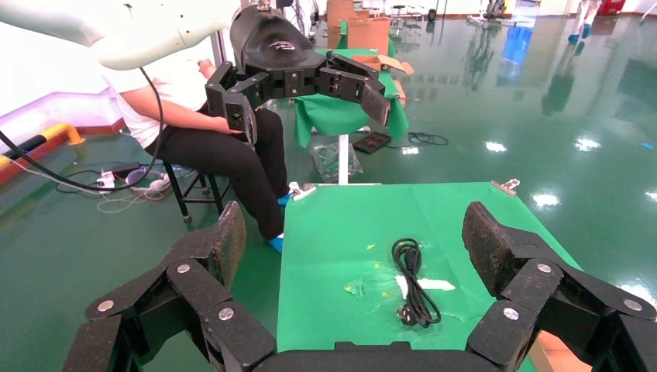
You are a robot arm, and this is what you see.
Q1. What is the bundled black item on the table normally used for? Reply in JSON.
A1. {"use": "supplying electrical power to a device"}

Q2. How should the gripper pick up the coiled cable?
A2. Grip the whole bundle gently

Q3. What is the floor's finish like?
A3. Glossy and reflective

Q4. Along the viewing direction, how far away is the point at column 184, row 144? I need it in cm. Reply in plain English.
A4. About 99.9 cm from the camera.

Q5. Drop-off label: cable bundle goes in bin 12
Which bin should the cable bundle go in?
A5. The cable bundle should go in bin 12.

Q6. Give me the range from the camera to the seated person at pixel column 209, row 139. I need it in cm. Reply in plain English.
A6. I'd say 100.8 cm.

